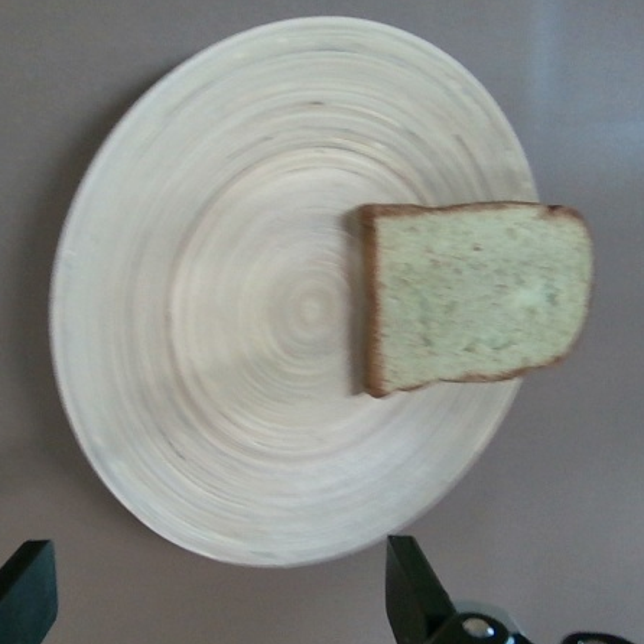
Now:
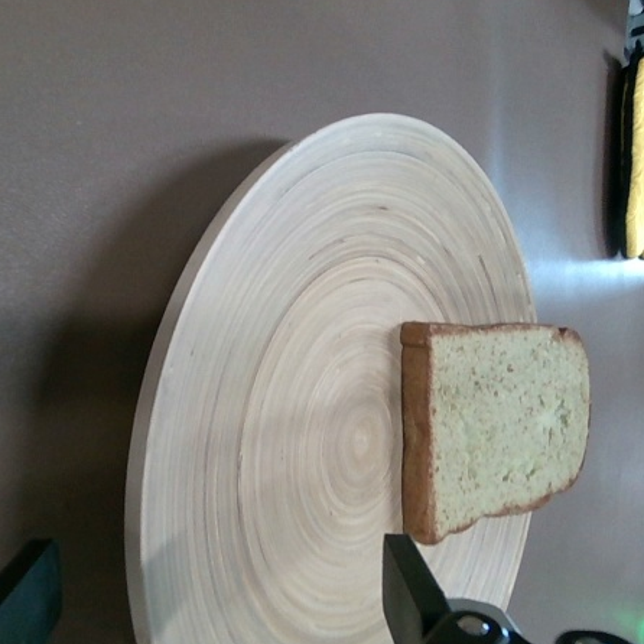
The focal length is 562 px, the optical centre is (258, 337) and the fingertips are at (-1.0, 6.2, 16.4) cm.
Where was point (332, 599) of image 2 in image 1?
[277, 427]
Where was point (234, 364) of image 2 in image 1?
[153, 244]
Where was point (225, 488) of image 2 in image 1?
[155, 335]
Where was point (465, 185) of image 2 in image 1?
[421, 67]
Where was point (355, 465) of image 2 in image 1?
[305, 327]
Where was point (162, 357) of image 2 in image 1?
[60, 244]
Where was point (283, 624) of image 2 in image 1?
[220, 435]
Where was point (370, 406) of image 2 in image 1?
[321, 278]
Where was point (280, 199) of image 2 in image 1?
[172, 115]
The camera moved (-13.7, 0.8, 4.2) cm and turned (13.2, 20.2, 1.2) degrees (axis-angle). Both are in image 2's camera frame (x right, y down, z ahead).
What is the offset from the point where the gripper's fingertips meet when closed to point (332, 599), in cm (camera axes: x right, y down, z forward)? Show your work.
Same point in image 1: (277, 427)
Lens distortion: small
Corrected for the turn = (277, 427) rotated by (-13.2, -20.2, -1.2) degrees = (69, 580)
Parallax in x = 69 - 332 = -263 px
Pixels from centre = 69 - 258 = -189 px
Depth = (focal length · move right - pixels from centre · move ahead) / parallax = (562 · (-13.7) - (-189) · 4.2) / (-263) = (-7699.4 - (-793.8)) / (-263) = -6905.6 / (-263) = 26.3 cm
Right of the camera = (x - centre x) · depth / focal length = (332 - 258) · 26.3 / 562 = 3.5 cm
Down from the camera = (y - centre y) · depth / focal length = (599 - 337) · 26.3 / 562 = 12.3 cm
From the fingertips = (right, down, depth) - fingertips = (3.5, 12.3, 26.3) - (-1.0, 6.2, 16.4) = (4.5, 6.1, 9.9) cm
Would closing now pinch that exact spot? no
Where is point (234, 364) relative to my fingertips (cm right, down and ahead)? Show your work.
Same point in image 1: (153, 244)
Lens distortion: small
Corrected for the turn = (153, 244) rotated by (-13.2, -20.2, -1.2) degrees = (-76, 377)
Parallax in x = -76 - 234 = -310 px
Pixels from centre = -76 - 258 = -334 px
Depth = (focal length · move right - pixels from centre · move ahead) / parallax = (562 · (-13.7) - (-334) · 4.2) / (-310) = (-7699.4 - (-1402.8)) / (-310) = -6296.6 / (-310) = 20.3 cm
Right of the camera = (x - centre x) · depth / focal length = (234 - 258) · 20.3 / 562 = -0.9 cm
Down from the camera = (y - centre y) · depth / focal length = (364 - 337) · 20.3 / 562 = 1.0 cm
From the fingertips = (right, down, depth) - fingertips = (-0.9, 1.0, 20.3) - (-1.0, 6.2, 16.4) = (0.1, -5.2, 3.9) cm
Would closing now pinch that exact spot? no
